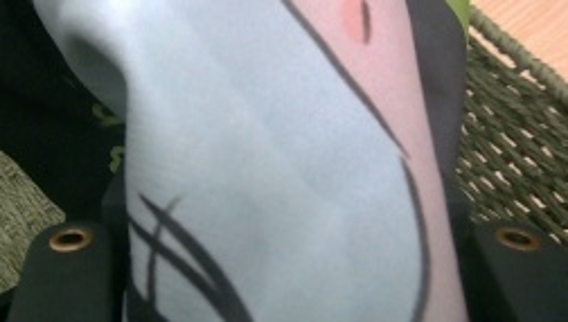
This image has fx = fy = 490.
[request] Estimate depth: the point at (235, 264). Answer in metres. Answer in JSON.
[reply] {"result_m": 0.061}
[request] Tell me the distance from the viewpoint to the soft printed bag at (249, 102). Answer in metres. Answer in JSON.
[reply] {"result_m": 0.063}
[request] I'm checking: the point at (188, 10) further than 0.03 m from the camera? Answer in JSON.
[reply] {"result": true}
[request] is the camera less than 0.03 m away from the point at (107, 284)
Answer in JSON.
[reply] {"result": false}
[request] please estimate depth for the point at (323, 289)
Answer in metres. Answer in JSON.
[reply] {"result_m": 0.061}
